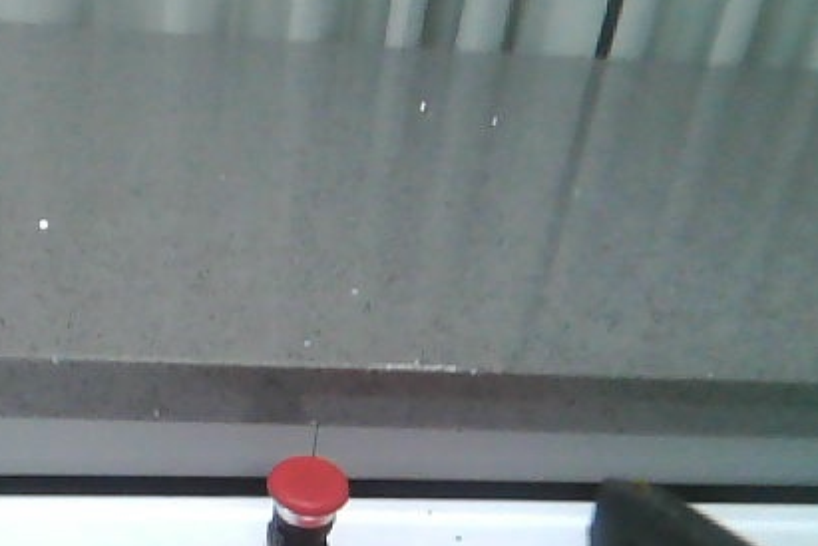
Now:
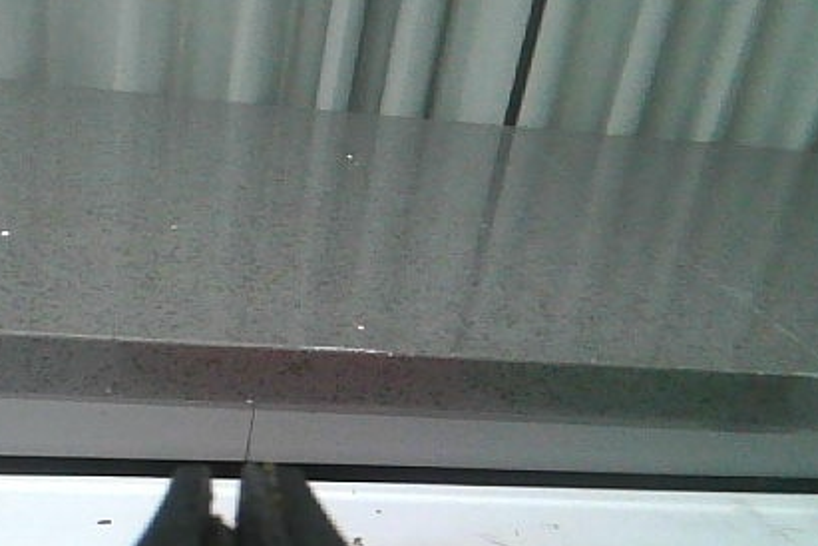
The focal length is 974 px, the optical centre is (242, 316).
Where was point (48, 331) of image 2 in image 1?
[88, 352]
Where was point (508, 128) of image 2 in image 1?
[600, 61]
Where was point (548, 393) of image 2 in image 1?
[655, 409]
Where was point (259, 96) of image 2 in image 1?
[323, 31]
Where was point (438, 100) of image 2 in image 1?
[521, 31]
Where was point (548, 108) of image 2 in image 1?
[645, 36]
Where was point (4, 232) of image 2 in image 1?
[43, 222]
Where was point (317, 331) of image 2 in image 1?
[389, 342]
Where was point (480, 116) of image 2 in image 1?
[569, 47]
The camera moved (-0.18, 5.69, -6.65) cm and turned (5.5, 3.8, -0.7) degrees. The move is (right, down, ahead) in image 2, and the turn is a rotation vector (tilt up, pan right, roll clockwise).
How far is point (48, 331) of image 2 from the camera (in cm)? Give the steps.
Same point in image 1: (88, 352)
Lens distortion: small
With the camera's turn undone = (88, 352) rotated by (-5.5, -3.8, 0.7) degrees = (18, 445)
Disparity in y = 445 - 331 = 114 px
Pixels from centre = 445 - 316 = 129 px
Depth = (focal length * move down - pixels from centre * move ahead) / disparity = (974 * 5.69 - 129 * (-6.65)) / 114 = (5542.06 - (-857.85)) / 114 = 6399.91 / 114 = 56.1 cm
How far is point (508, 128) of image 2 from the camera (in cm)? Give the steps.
Same point in image 1: (600, 61)
Lens distortion: small
With the camera's turn undone = (600, 61) rotated by (-5.5, -3.8, 0.7) degrees = (524, 167)
Disparity in y = 167 - 128 = 39 px
Pixels from centre = 167 - 316 = -149 px
Depth = (focal length * move down - pixels from centre * move ahead) / disparity = (974 * 5.69 - (-149) * (-6.65)) / 39 = (5542.06 - 990.85) / 39 = 4551.21 / 39 = 116.7 cm
